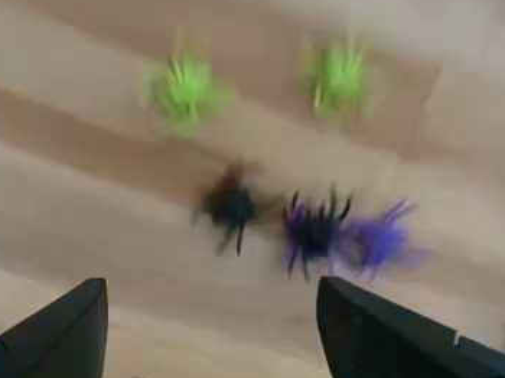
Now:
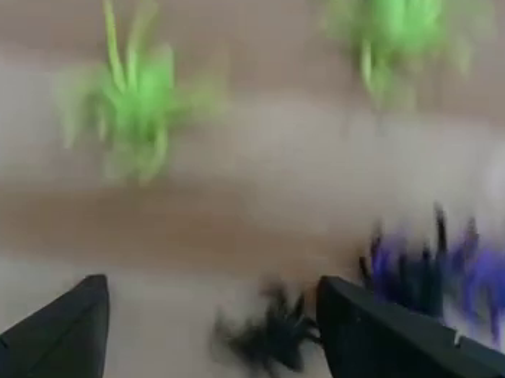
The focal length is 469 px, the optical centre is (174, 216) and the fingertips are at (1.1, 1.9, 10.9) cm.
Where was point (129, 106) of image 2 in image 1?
[179, 93]
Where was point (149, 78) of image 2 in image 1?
[195, 79]
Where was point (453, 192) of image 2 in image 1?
[354, 183]
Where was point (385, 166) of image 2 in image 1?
[316, 159]
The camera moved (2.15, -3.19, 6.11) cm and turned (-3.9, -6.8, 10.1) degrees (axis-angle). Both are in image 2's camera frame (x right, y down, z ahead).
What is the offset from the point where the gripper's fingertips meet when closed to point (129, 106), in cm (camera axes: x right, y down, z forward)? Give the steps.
In image 1: (179, 93)
Lens distortion: small
With the camera's turn undone = (179, 93) rotated by (3.9, 6.8, -10.1) degrees = (210, 54)
Parallax in x = 210 − 129 = 81 px
Pixels from centre = 210 − 174 = 36 px
Depth = (focal length × move right − pixels from centre × move ahead) / parallax = (469 × 2.15 − 36 × 6.11) / 81 = (1008.35 − 219.96) / 81 = 788.39 / 81 = 9.7 cm
Right of the camera = (x − centre x) × depth / focal length = (129 − 174) × 9.7 / 469 = -0.9 cm
Down from the camera = (y − centre y) × depth / focal length = (106 − 216) × 9.7 / 469 = -2.3 cm
From the fingertips = (right, down, depth) − fingertips = (-0.9, -2.3, 9.7) − (1.1, 1.9, 10.9) = (-2.0, -4.2, -1.2) cm
Between the fingers? no
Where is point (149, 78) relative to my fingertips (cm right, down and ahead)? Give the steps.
In image 1: (195, 79)
Lens distortion: small
With the camera's turn undone = (195, 79) rotated by (3.9, 6.8, -10.1) degrees = (224, 36)
Parallax in x = 224 − 149 = 75 px
Pixels from centre = 224 − 174 = 50 px
Depth = (focal length × move right − pixels from centre × move ahead) / parallax = (469 × 2.15 − 50 × 6.11) / 75 = (1008.35 − 305.5) / 75 = 702.85 / 75 = 9.4 cm
Right of the camera = (x − centre x) × depth / focal length = (149 − 174) × 9.4 / 469 = -0.5 cm
Down from the camera = (y − centre y) × depth / focal length = (78 − 216) × 9.4 / 469 = -2.8 cm
From the fingertips = (right, down, depth) − fingertips = (-0.5, -2.8, 9.4) − (1.1, 1.9, 10.9) = (-1.6, -4.7, -1.5) cm
Between the fingers? no
